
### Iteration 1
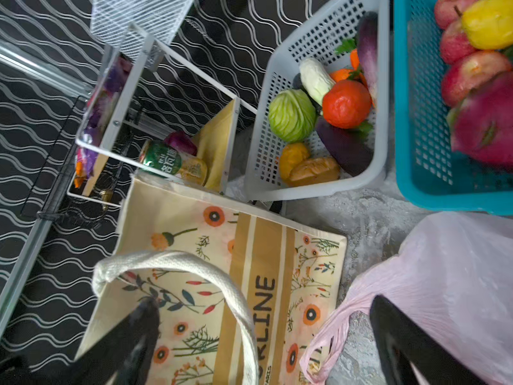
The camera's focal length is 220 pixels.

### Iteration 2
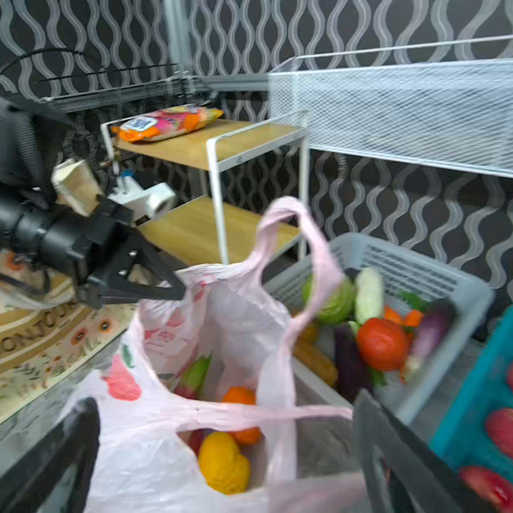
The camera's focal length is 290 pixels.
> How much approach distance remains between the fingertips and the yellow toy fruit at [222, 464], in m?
Looks like 0.131 meters.
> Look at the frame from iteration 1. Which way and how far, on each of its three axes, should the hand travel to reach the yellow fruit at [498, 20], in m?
0.234 meters right, 0.129 meters up and 0.195 meters forward from the fingertips.
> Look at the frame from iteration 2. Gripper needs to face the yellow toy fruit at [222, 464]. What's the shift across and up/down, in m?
Move the gripper 0.003 meters left and 0.274 meters down.
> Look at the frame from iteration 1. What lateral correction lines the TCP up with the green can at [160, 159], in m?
Probably 0.173 meters left.
